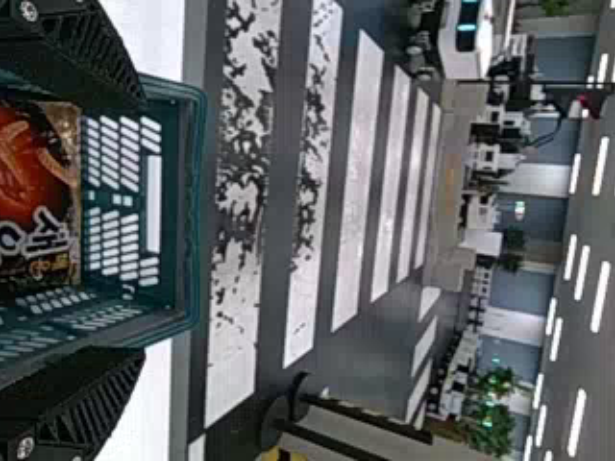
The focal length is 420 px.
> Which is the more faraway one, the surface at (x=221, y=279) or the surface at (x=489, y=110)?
The surface at (x=489, y=110).
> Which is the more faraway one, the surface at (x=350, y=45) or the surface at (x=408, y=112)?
The surface at (x=408, y=112).
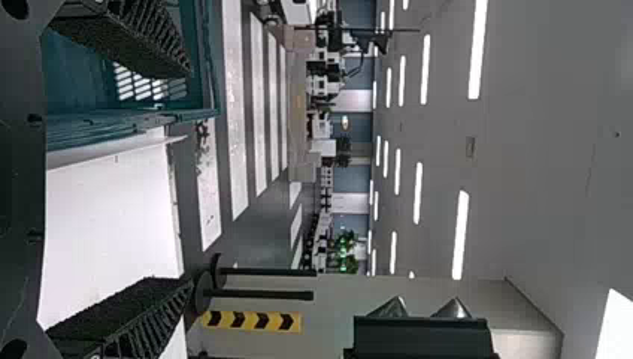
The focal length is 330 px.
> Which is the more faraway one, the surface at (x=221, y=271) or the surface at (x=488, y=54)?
The surface at (x=488, y=54).
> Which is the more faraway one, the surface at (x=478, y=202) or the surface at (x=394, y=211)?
The surface at (x=394, y=211).
